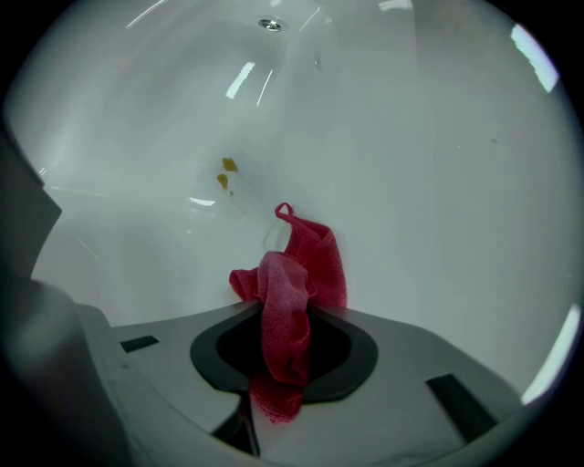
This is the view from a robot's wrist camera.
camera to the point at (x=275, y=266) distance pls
about 9.7 centimeters
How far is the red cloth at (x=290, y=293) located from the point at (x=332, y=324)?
about 3.3 centimeters
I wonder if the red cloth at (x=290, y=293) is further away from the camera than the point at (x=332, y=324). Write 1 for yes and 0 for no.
1
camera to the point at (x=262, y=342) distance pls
about 7.7 centimeters
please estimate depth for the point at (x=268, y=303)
about 8.4 centimeters
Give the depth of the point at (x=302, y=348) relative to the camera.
about 7.4 centimeters
